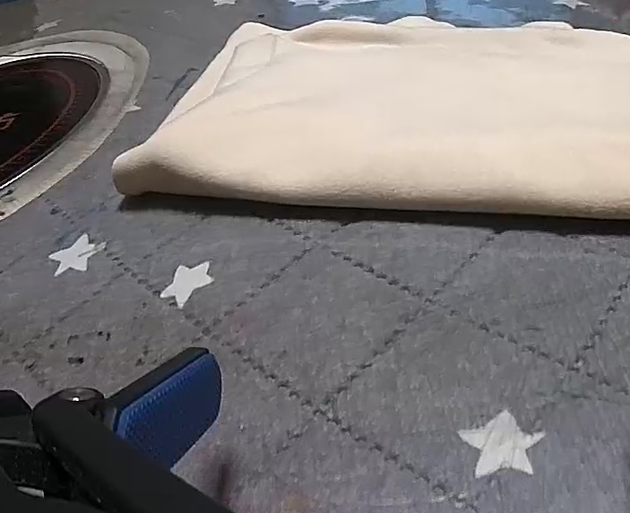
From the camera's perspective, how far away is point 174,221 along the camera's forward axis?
270 mm

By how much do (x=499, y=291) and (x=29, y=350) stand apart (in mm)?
164

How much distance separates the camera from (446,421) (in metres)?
0.175

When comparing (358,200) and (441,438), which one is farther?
(358,200)

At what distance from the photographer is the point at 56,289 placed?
246 millimetres

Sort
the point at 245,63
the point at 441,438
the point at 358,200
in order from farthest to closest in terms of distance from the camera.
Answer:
the point at 245,63
the point at 358,200
the point at 441,438

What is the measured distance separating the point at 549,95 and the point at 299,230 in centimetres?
11.5

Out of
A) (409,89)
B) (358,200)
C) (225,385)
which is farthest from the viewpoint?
(409,89)

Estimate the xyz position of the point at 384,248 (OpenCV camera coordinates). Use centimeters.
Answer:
(2.4, -0.3, 23.6)

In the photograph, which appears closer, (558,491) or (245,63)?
(558,491)

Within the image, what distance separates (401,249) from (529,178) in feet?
0.169

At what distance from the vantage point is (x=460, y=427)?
172mm

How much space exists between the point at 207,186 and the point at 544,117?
13.5 cm

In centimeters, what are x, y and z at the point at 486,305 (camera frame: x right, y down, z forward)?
(5.4, 1.6, 20.5)

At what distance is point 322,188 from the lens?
0.248 metres

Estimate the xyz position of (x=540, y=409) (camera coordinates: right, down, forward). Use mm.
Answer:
(60, 43, 171)

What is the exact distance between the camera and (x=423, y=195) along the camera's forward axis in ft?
0.775

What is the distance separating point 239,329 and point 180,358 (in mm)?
83

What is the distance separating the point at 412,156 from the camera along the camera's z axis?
240mm

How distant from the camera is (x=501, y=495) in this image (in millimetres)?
153

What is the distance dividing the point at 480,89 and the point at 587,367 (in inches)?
5.36

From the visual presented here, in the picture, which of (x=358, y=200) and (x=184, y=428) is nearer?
(x=184, y=428)

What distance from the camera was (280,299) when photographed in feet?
0.732
